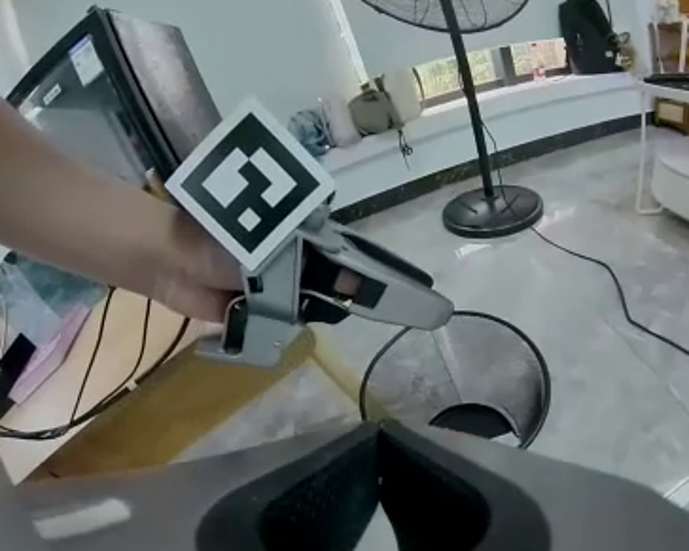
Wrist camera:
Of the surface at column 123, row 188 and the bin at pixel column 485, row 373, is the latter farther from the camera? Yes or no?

Yes

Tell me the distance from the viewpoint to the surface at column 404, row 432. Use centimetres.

I'd say 9.5 centimetres.

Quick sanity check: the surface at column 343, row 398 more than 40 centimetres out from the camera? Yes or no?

Yes

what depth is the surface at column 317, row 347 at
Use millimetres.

The camera is 383 millimetres from the surface at column 317, row 347.

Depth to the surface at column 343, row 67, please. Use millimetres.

Looks like 1301 millimetres.

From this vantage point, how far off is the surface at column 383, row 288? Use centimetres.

It's roughly 18.6 centimetres from the lens.

